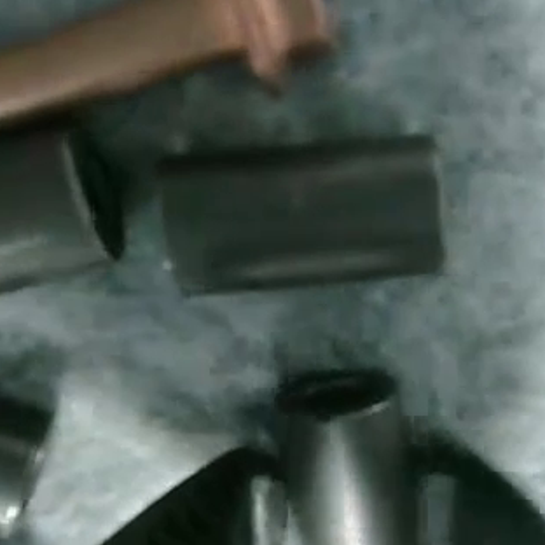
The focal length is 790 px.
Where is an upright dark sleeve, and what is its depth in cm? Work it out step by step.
Position in the image: (344, 516)
Endpoints: (293, 512), (418, 494)
Size in the image = √((418 - 293)² + (512 - 494)²) = 126 px
Real size ≈ 1.8 cm
Distance from the camera = focal length × real size / size in the image = 790 × 1.8 / 126 = 11.3 cm
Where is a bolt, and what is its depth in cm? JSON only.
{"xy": [84, 51], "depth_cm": 9.2}
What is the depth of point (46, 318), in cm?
11.2
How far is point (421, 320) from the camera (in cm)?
11.6
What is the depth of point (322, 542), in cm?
10.8
